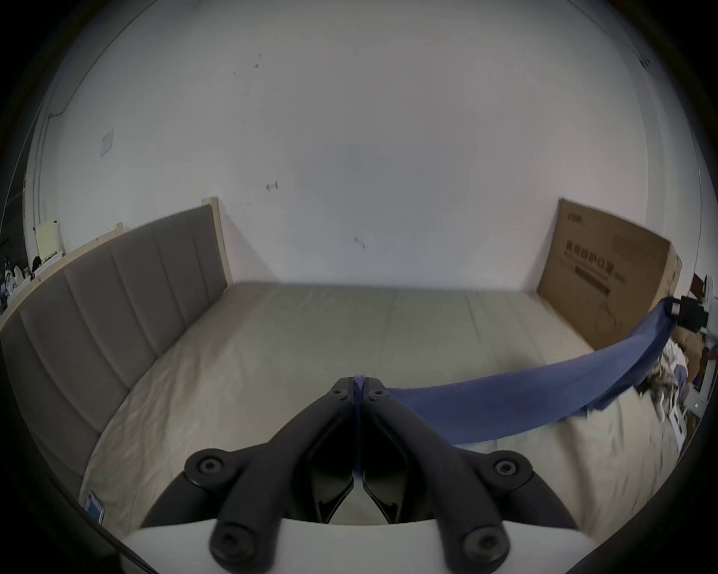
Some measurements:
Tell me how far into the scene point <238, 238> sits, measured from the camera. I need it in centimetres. 79.8 centimetres or so.
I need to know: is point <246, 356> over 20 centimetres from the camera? yes
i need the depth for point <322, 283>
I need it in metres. Looks like 0.864 metres.
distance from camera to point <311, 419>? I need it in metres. Somewhere near 0.071 metres.
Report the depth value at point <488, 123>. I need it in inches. The depth is 21.4 inches.
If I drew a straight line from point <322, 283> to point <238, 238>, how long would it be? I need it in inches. The distance is about 16.6 inches.
